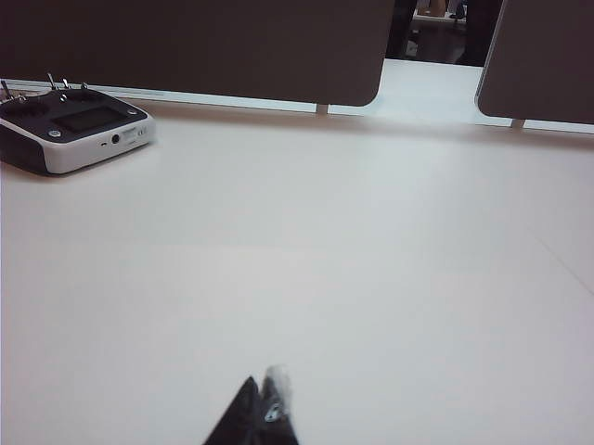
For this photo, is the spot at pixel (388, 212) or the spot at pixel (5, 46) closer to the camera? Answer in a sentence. That's the spot at pixel (388, 212).
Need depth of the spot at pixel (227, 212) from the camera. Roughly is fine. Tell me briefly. Maybe 0.46 m.
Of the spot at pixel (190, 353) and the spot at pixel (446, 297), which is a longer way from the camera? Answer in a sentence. The spot at pixel (446, 297) is farther.
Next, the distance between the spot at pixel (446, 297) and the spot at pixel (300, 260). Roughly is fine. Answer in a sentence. The distance is about 0.13 m.
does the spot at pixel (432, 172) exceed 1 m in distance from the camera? no
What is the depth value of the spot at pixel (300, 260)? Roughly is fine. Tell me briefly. Close to 0.40 m.
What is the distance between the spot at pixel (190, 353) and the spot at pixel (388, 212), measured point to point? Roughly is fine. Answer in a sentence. The distance is about 0.29 m.
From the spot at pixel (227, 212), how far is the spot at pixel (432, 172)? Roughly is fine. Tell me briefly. Roughly 0.32 m in a straight line.
